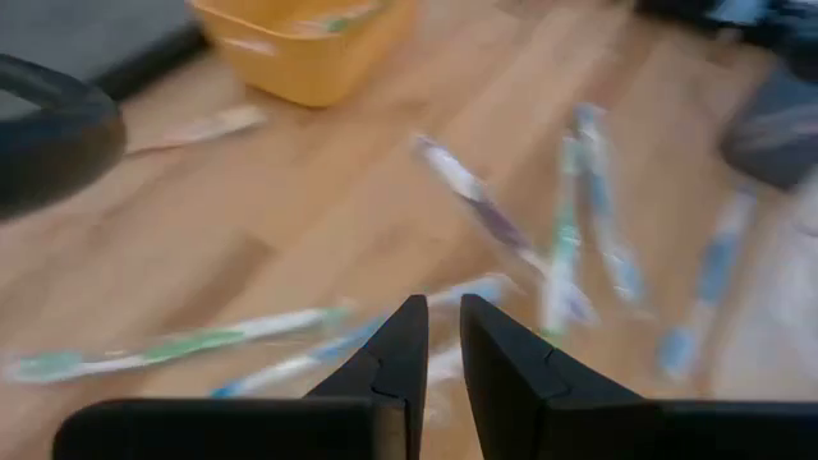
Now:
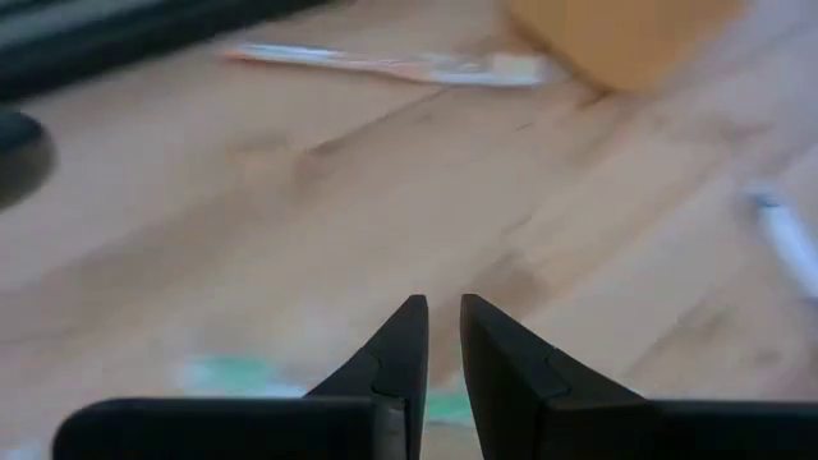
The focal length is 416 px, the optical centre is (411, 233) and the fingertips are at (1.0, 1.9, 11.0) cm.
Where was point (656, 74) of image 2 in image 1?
[339, 88]
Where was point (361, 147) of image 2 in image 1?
[139, 203]
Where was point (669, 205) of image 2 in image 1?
[364, 168]
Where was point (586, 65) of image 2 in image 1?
[294, 97]
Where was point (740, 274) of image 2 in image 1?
[414, 197]
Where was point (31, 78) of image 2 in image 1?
out of view
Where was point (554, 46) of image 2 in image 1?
[270, 92]
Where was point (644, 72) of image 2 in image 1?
[331, 89]
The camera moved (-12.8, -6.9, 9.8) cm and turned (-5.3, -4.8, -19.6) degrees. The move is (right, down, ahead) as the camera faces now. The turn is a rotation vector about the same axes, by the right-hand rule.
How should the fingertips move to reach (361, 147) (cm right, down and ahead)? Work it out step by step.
In image 1: (139, 203)
Lens distortion: small
With the camera's turn undone = (139, 203) rotated by (5.3, 4.8, 19.6) degrees = (212, 85)
Shift in x = 212 - 361 = -149 px
Pixels from centre = 212 - 411 = -199 px
Depth = (focal length · move right - pixels from centre · move ahead) / shift = (416 · (-12.8) - (-199) · 9.8) / (-149) = (-5324.8 - (-1950.2)) / (-149) = -3374.6 / (-149) = 22.6 cm
Right of the camera = (x - centre x) · depth / focal length = (361 - 411) · 22.6 / 416 = -2.7 cm
Down from the camera = (y - centre y) · depth / focal length = (147 - 233) · 22.6 / 416 = -4.7 cm
From the fingertips = (right, down, depth) - fingertips = (-2.7, -4.7, 22.6) - (1.0, 1.9, 11.0) = (-3.7, -6.6, 11.6) cm
If I closed now, would that point be between the fingertips? no
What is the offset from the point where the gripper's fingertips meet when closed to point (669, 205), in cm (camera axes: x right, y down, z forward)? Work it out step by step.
In image 1: (364, 168)
Lens distortion: small
With the camera's turn undone = (364, 168) rotated by (5.3, 4.8, 19.6) degrees = (429, 123)
Shift in x = 429 - 669 = -240 px
Pixels from centre = 429 - 411 = 18 px
Depth = (focal length · move right - pixels from centre · move ahead) / shift = (416 · (-12.8) - 18 · 9.8) / (-240) = (-5324.8 - 176.4) / (-240) = -5501.2 / (-240) = 22.9 cm
Right of the camera = (x - centre x) · depth / focal length = (669 - 411) · 22.9 / 416 = 14.2 cm
Down from the camera = (y - centre y) · depth / focal length = (205 - 233) · 22.9 / 416 = -1.5 cm
From the fingertips = (right, down, depth) - fingertips = (14.2, -1.5, 22.9) - (1.0, 1.9, 11.0) = (13.2, -3.4, 11.9) cm
If I closed now, would that point be between the fingertips? no
